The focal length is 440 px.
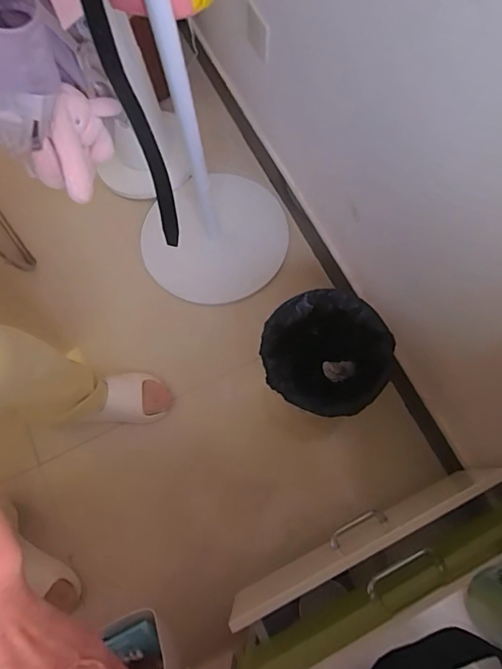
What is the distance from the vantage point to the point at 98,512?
5.748 ft

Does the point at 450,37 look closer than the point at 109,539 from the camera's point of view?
Yes

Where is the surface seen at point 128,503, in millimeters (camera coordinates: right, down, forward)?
(-498, 683, 1801)

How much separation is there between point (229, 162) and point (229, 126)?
100 mm

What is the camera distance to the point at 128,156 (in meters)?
1.204

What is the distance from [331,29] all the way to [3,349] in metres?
0.753

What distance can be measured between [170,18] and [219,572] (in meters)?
1.545

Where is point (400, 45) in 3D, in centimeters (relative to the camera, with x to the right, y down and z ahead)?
(24.9, -48.2, 74.1)

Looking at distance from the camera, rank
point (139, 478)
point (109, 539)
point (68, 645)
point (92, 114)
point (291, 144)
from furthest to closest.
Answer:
1. point (139, 478)
2. point (109, 539)
3. point (291, 144)
4. point (92, 114)
5. point (68, 645)

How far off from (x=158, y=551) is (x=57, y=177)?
4.639ft

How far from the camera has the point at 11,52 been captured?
362 mm

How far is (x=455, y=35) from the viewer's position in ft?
2.259

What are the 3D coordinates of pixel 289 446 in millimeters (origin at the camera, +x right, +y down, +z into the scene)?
(165, 475, 1890)

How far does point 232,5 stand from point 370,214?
0.533 metres

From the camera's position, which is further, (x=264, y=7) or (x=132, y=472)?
(x=132, y=472)

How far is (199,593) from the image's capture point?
146.6cm

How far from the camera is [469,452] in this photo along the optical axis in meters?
0.890

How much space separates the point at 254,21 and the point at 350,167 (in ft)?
1.163

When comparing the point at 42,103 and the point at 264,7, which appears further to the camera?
the point at 264,7

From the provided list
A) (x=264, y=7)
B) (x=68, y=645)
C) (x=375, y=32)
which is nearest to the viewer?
(x=68, y=645)

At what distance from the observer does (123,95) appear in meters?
0.490

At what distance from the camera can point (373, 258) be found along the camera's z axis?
3.449 feet

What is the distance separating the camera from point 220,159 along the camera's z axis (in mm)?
1377
